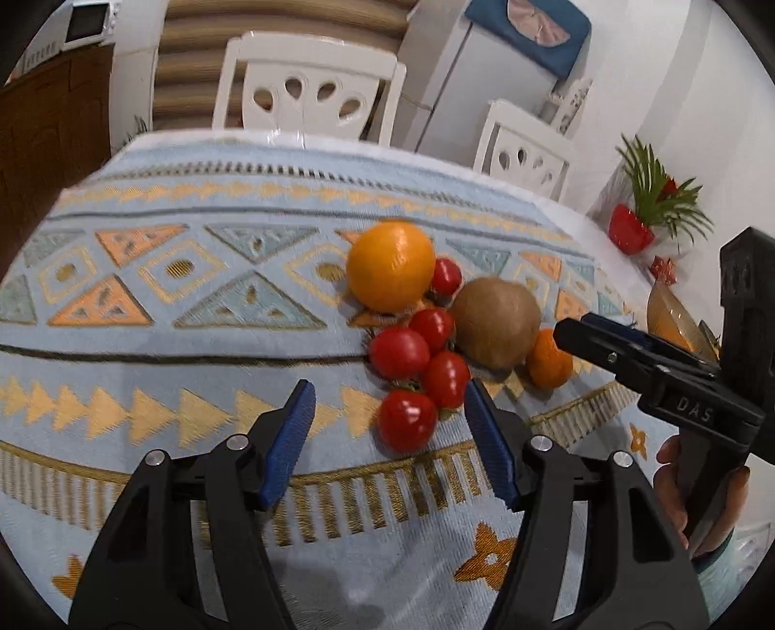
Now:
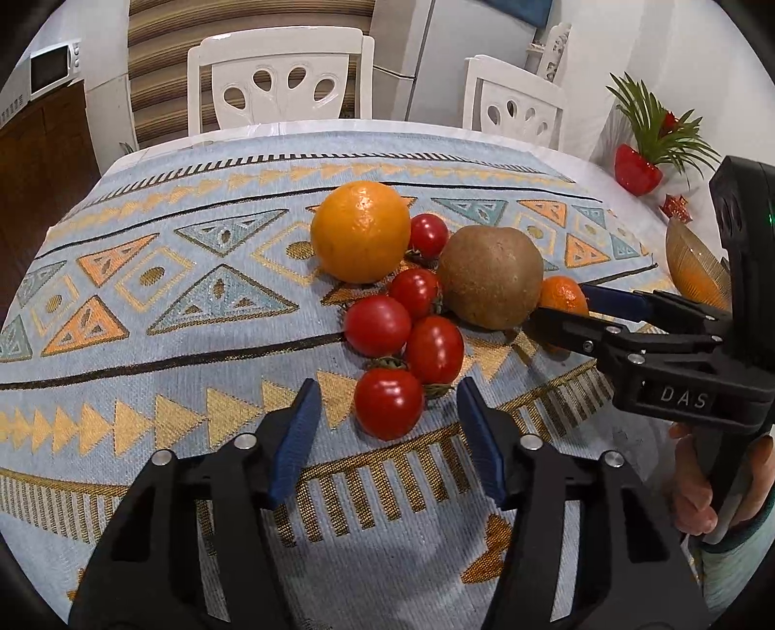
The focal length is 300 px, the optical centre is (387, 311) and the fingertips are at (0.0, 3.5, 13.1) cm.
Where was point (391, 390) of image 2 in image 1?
[411, 410]
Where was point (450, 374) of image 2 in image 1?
[458, 401]
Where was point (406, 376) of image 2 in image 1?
[424, 399]
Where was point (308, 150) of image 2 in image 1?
[336, 172]
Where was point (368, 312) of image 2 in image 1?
[394, 340]
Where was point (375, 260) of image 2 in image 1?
[404, 295]
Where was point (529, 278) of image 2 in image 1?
[528, 327]
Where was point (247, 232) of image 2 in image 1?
[279, 245]
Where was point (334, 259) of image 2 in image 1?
[369, 289]
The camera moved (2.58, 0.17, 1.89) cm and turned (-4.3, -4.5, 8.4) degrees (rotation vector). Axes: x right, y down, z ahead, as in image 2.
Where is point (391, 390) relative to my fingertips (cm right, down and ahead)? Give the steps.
In image 1: (411, 410)
Lens distortion: small
With the camera's turn undone = (411, 410) rotated by (4.3, 4.5, -8.4) degrees = (447, 380)
Parallax in x = 447 - 391 = 56 px
Pixels from centre = 447 - 387 = 60 px
Depth = (focal length * move right - pixels from centre * move ahead) / parallax = (300 * 2.58 - 60 * 1.89) / 56 = (774 - 113.4) / 56 = 660.6 / 56 = 11.8 cm
Right of the camera = (x - centre x) * depth / focal length = (391 - 387) * 11.8 / 300 = 0.2 cm
Down from the camera = (y - centre y) * depth / focal length = (390 - 311) * 11.8 / 300 = 3.1 cm
From the fingertips = (right, down, depth) - fingertips = (0.2, 3.1, 11.8) - (0.0, 3.5, 13.1) = (0.2, -0.4, -1.3) cm
Between the fingers? yes
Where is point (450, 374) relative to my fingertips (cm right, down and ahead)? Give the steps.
In image 1: (458, 401)
Lens distortion: small
With the camera's turn undone = (458, 401) rotated by (4.3, 4.5, -8.4) degrees = (493, 366)
Parallax in x = 493 - 450 = 43 px
Pixels from centre = 493 - 387 = 106 px
Depth = (focal length * move right - pixels from centre * move ahead) / parallax = (300 * 2.58 - 106 * 1.89) / 43 = (774 - 200.34) / 43 = 573.66 / 43 = 13.3 cm
Right of the camera ≈ 2.9 cm
Down from the camera ≈ 2.9 cm
From the fingertips = (right, down, depth) - fingertips = (2.9, 2.9, 13.3) - (0.0, 3.5, 13.1) = (2.9, -0.6, 0.2) cm
Between the fingers? maybe
